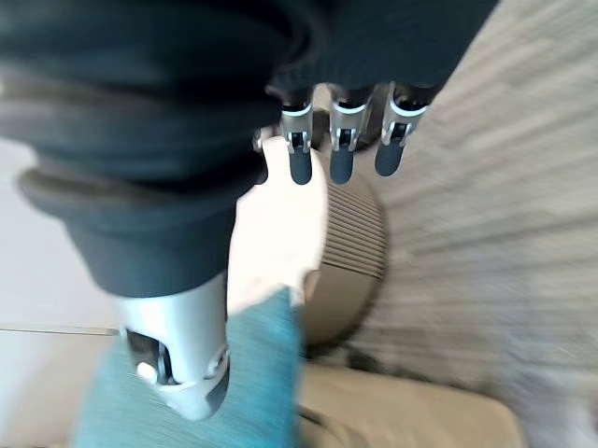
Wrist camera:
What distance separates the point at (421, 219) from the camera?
approx. 73.4 centimeters
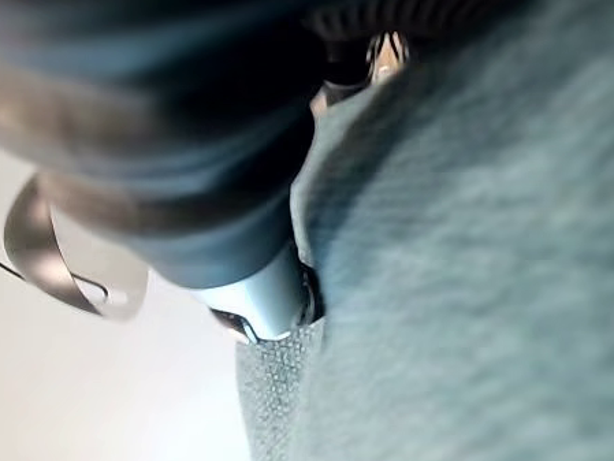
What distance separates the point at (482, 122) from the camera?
approx. 6.1 centimeters
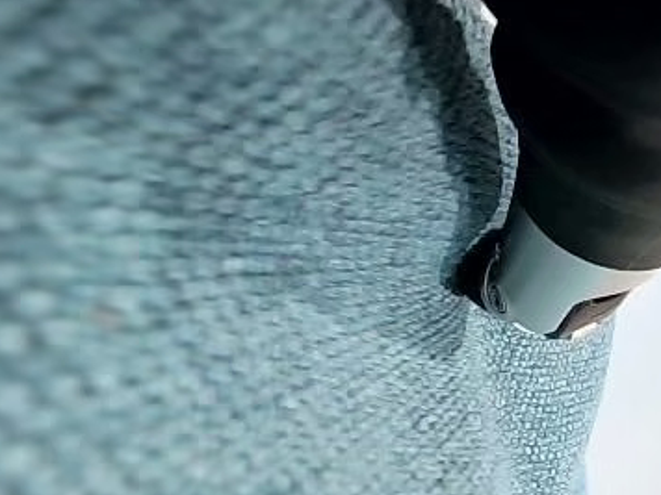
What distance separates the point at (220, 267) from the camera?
approx. 7.0 centimeters
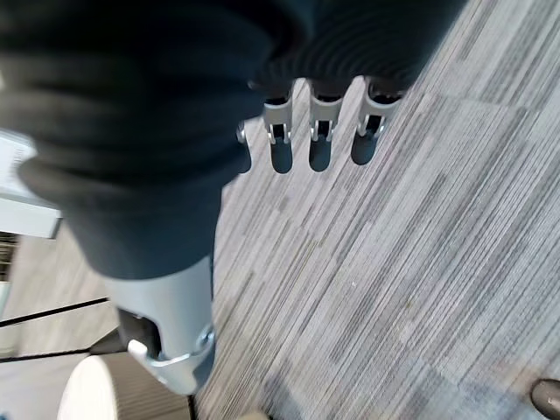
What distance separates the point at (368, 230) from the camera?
approx. 66.0 centimeters
